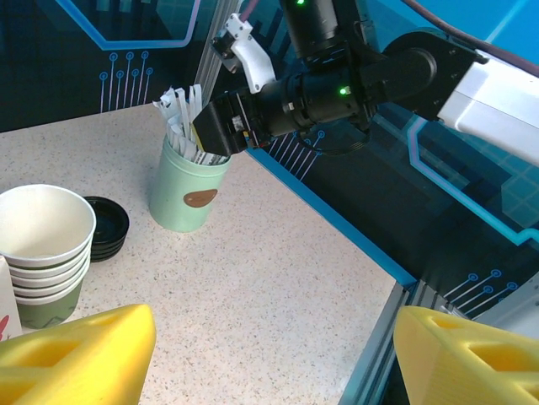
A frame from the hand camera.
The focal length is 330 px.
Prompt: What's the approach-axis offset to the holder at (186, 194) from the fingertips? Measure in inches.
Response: About 15.4in.

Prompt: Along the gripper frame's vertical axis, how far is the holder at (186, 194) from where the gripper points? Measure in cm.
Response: Down: 14.9cm.

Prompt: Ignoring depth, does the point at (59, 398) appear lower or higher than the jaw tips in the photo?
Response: Lower.

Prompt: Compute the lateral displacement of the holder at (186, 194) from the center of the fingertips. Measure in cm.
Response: Left: 13.8cm.

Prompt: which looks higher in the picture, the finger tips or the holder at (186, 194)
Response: The holder at (186, 194).

